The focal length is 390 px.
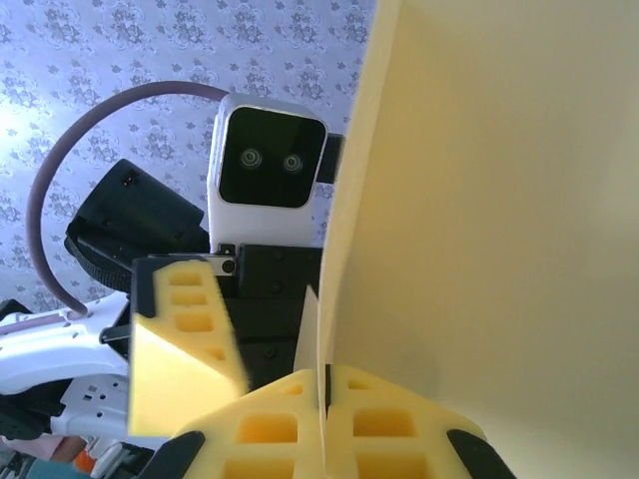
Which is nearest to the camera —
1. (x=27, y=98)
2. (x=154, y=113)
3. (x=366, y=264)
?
(x=366, y=264)

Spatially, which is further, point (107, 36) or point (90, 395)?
point (107, 36)

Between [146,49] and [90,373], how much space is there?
42.8cm

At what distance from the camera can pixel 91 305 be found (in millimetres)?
332

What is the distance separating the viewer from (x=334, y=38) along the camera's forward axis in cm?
62.8

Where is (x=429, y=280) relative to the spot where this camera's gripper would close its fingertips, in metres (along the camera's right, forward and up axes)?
(0.037, 0.042, 0.021)

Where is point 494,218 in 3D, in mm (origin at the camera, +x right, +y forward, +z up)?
(60, 135, 8)

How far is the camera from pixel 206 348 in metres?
0.106

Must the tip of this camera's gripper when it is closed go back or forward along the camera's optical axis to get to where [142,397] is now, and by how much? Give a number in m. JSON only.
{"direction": "forward", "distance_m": 0.018}

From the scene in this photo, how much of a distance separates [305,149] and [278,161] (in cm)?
1.3

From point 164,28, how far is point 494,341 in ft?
1.947

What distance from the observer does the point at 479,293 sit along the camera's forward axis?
0.136 m

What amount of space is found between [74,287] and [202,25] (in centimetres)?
42.2

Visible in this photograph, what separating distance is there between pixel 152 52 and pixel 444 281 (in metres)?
0.560

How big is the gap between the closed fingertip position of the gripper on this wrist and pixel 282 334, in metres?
0.088

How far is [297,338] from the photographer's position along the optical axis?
182 millimetres

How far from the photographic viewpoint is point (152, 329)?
10.7 centimetres

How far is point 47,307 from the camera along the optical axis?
52.0cm

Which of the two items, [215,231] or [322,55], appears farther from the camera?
[322,55]

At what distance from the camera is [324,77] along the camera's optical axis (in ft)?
2.113

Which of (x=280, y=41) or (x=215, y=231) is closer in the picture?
(x=215, y=231)

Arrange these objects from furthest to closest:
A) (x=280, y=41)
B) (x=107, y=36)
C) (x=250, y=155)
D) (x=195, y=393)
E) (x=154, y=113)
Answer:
(x=280, y=41), (x=154, y=113), (x=107, y=36), (x=250, y=155), (x=195, y=393)

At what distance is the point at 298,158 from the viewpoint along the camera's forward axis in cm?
17.1

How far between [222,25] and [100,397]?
20.48 inches

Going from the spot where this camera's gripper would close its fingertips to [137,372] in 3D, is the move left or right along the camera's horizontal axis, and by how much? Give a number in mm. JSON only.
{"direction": "left", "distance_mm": 54}

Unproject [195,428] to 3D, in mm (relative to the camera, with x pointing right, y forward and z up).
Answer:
(-21, 65, -32)

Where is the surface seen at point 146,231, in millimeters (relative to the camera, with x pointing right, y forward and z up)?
(-99, 220, 5)
